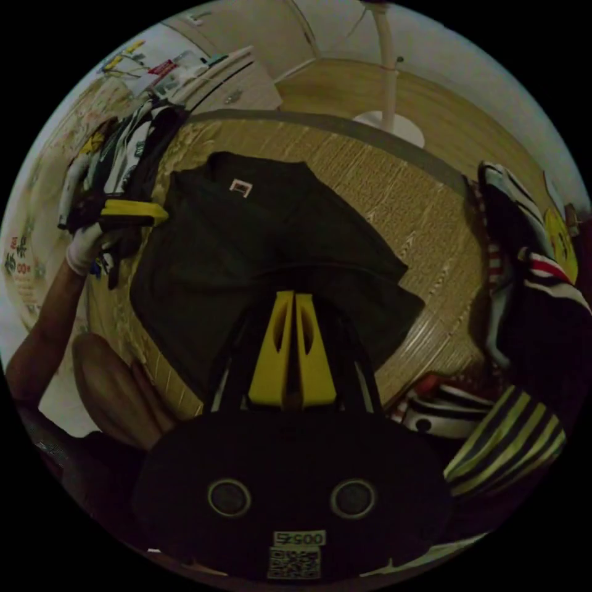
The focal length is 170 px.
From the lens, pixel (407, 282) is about 16 cm away.
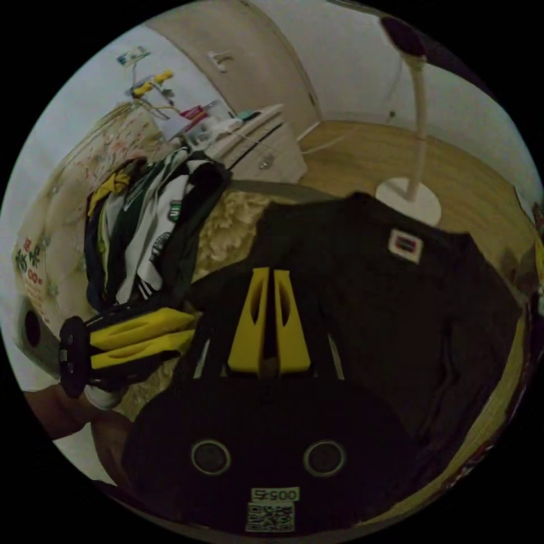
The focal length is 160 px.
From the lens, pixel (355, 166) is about 81 cm away.
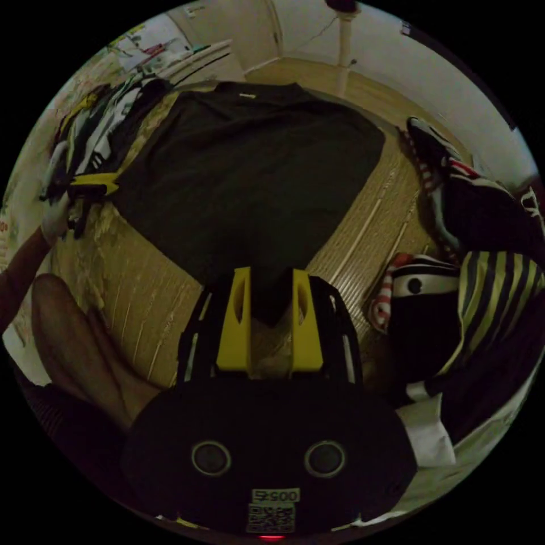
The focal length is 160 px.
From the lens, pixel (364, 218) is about 18 cm away.
